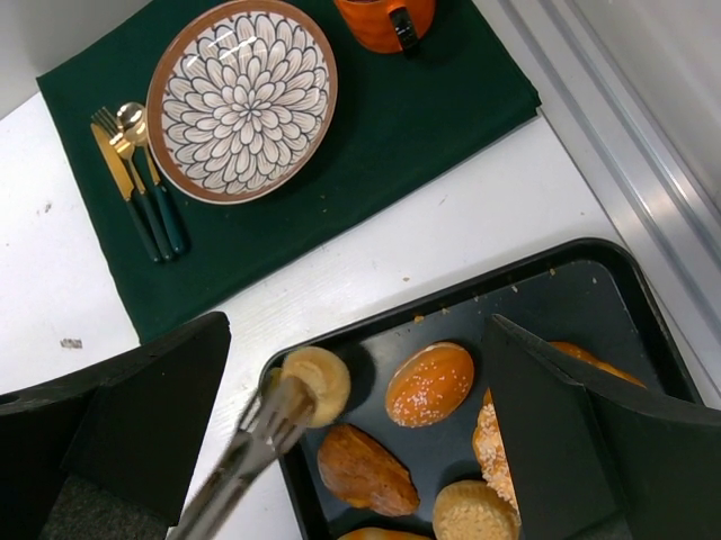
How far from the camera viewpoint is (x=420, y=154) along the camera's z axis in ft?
1.327

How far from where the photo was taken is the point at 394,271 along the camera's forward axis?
41.1cm

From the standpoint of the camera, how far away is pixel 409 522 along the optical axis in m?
0.386

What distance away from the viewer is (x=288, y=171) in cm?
40.9

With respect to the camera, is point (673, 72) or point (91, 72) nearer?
point (673, 72)

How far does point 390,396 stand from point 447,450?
0.076 metres

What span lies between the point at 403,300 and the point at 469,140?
156 millimetres

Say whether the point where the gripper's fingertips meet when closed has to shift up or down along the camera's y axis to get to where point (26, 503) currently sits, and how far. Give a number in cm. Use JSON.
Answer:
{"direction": "down", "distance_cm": 1.8}

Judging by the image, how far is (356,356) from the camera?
0.412 m

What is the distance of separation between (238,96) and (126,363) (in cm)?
41.4

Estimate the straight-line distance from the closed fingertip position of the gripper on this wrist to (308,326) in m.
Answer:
0.287

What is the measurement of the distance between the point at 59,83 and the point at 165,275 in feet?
0.918

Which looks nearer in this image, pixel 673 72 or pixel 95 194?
pixel 673 72

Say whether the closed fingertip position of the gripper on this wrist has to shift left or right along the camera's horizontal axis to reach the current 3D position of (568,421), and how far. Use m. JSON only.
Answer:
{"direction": "right", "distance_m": 0.042}

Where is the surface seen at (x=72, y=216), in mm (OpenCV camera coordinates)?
(-351, -59, 515)

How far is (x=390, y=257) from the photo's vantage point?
16.27 inches

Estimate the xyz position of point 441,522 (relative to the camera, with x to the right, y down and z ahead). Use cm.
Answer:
(5.6, 20.2, 34.5)

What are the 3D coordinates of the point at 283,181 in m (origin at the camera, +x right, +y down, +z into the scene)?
(-0.078, -0.077, 0.398)

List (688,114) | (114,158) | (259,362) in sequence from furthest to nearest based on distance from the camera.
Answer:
(114,158), (259,362), (688,114)

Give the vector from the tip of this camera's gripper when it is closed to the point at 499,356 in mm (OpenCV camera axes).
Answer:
(43, 7, -22)

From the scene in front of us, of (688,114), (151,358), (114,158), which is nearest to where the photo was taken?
(151,358)

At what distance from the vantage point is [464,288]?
1.229 ft

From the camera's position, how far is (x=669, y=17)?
361mm

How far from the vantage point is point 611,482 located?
6.5 centimetres

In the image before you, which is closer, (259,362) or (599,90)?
(599,90)

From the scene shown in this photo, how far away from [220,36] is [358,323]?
328mm

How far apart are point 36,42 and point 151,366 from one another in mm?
580
